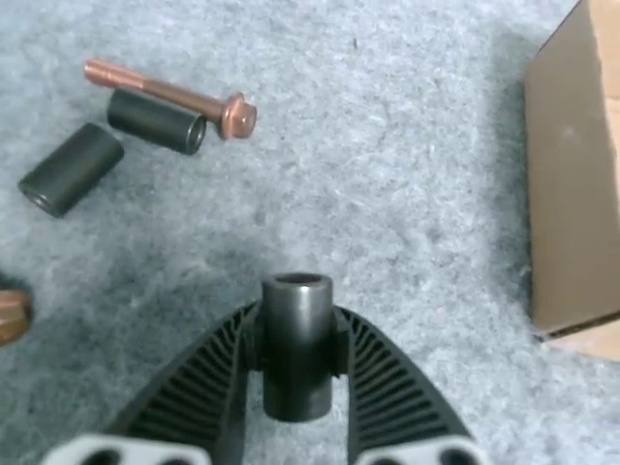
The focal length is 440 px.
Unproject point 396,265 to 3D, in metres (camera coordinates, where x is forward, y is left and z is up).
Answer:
(0.174, -0.030, -0.013)

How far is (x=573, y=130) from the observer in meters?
0.17

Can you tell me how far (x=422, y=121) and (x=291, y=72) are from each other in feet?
0.22

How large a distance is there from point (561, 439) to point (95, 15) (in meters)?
0.26

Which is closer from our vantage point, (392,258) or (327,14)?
(392,258)

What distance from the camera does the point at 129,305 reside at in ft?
0.49

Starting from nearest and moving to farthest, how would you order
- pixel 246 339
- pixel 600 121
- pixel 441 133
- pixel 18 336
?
pixel 246 339 < pixel 18 336 < pixel 600 121 < pixel 441 133

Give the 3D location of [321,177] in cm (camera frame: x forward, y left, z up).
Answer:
(18.6, 0.0, 2.3)

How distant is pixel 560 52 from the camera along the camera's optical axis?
192 mm

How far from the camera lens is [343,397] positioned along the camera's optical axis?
14.8 cm

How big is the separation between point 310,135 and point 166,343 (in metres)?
0.10

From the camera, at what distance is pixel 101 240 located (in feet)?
0.52

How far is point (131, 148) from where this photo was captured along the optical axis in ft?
0.58

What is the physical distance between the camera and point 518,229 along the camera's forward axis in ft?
0.63

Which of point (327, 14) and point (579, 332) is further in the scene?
point (327, 14)

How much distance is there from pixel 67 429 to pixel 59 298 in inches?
1.64

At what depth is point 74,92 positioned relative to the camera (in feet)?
0.60

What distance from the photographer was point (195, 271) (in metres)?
0.16

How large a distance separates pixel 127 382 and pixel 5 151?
0.10 m

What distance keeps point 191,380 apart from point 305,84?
155mm

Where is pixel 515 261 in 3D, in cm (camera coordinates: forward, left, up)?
(18.5, -8.2, -1.2)

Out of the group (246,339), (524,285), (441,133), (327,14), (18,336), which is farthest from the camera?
(327,14)

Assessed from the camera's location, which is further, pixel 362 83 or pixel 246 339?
pixel 362 83
